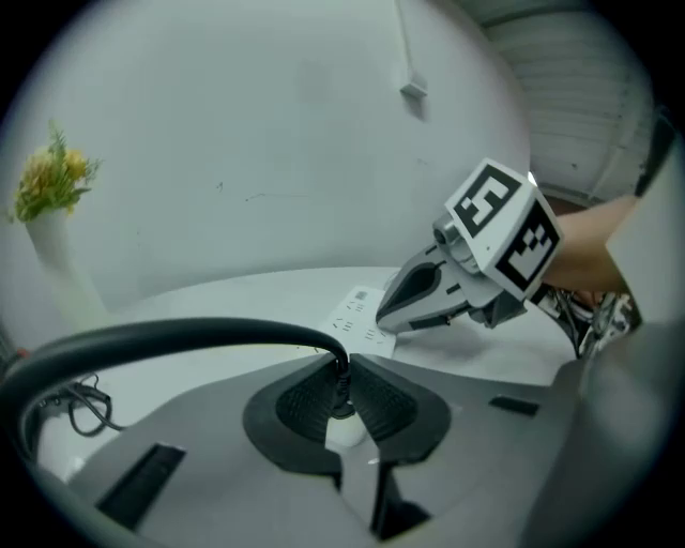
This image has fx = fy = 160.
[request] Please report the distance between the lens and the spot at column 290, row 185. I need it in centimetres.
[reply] about 34.3 cm
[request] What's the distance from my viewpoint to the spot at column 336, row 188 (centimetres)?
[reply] about 38.7 cm
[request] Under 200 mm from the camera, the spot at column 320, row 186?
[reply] no
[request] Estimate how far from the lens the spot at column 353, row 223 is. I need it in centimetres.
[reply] about 44.3 cm
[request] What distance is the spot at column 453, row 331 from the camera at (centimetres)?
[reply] about 22.9 cm
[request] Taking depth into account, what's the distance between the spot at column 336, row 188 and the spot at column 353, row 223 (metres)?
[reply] about 0.105 m
